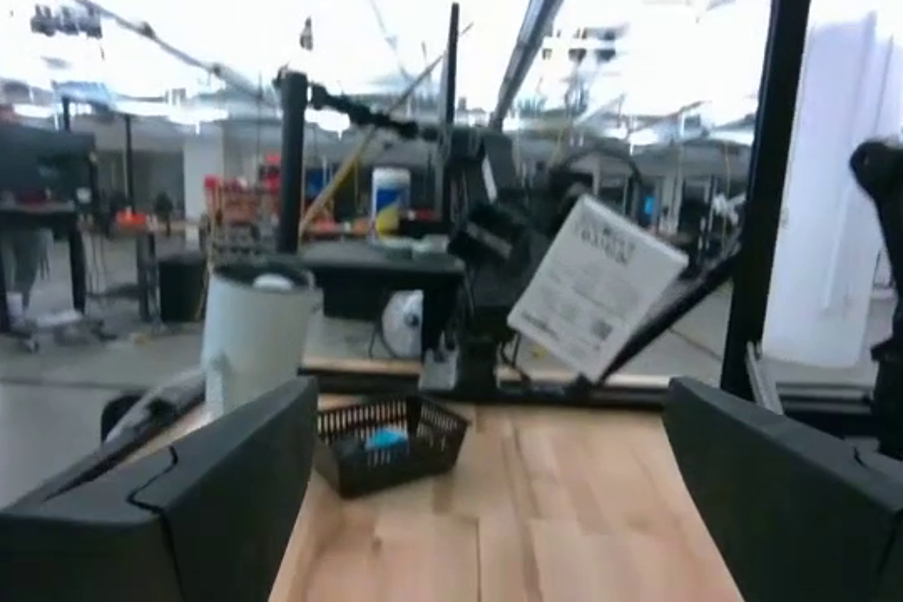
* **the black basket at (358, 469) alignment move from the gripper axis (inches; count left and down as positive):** [3.2, 8.3]
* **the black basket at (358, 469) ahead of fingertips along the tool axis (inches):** 10.3
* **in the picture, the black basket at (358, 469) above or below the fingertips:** below
